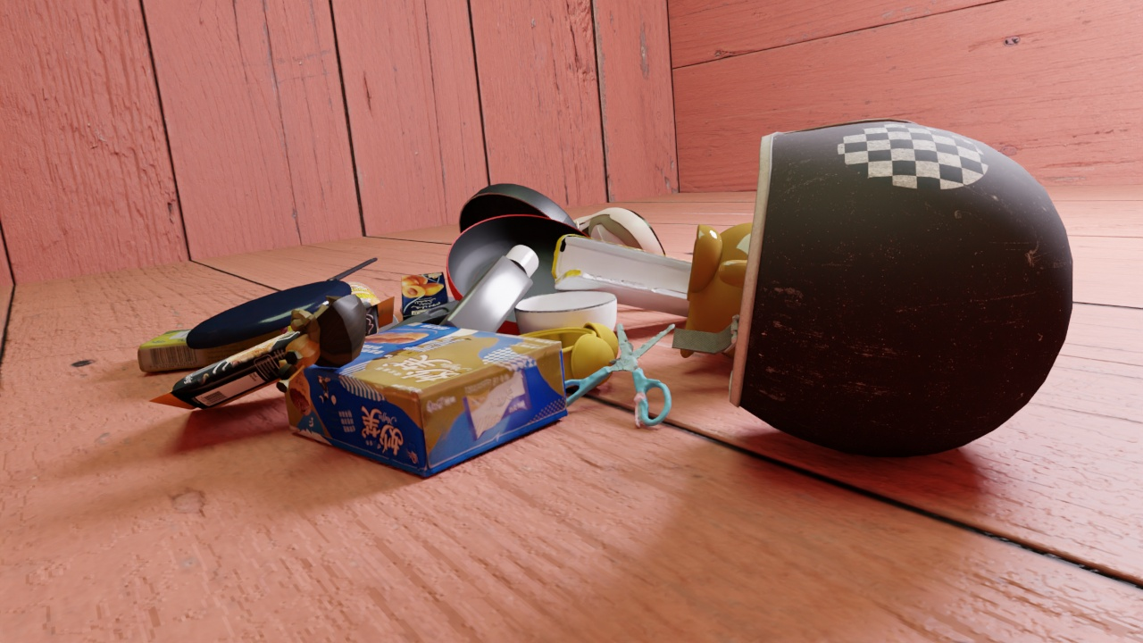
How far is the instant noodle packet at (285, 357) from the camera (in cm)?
78.7
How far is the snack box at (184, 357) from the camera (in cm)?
107.0
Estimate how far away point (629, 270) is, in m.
0.954
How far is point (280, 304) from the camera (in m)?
1.054
